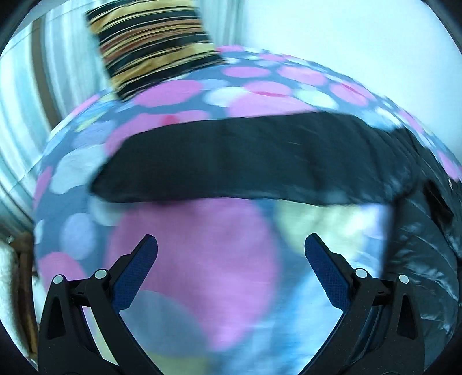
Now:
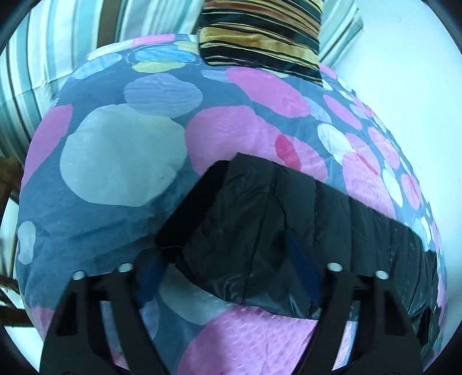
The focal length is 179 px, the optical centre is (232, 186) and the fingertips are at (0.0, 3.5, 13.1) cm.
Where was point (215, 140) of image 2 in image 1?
[120, 140]
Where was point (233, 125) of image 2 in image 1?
[131, 128]
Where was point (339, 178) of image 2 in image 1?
[217, 115]
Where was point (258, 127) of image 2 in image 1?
[149, 121]
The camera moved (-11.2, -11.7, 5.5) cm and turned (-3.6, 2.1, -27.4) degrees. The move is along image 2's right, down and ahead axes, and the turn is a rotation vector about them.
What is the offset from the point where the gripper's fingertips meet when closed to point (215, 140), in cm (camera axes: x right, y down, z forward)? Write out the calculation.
Match in image 1: (120, 140)
Lens distortion: too large to triangulate
Estimated depth ≈ 16.9 cm
Right of the camera ≈ -1.6 cm
Down from the camera ≈ -4.5 cm
From the fingertips = (right, down, depth) − fingertips = (-1.6, -4.5, 16.9) − (0.0, 3.5, 13.1) = (-1.6, -8.0, 3.8) cm
Between the fingers? no
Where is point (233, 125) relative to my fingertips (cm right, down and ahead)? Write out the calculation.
Match in image 1: (131, 128)
Lens distortion: too large to triangulate
Estimated depth ≈ 18.9 cm
Right of the camera ≈ 0.2 cm
Down from the camera ≈ -6.7 cm
From the fingertips = (right, down, depth) − fingertips = (0.2, -6.7, 18.9) − (0.0, 3.5, 13.1) = (0.2, -10.2, 5.8) cm
Between the fingers? no
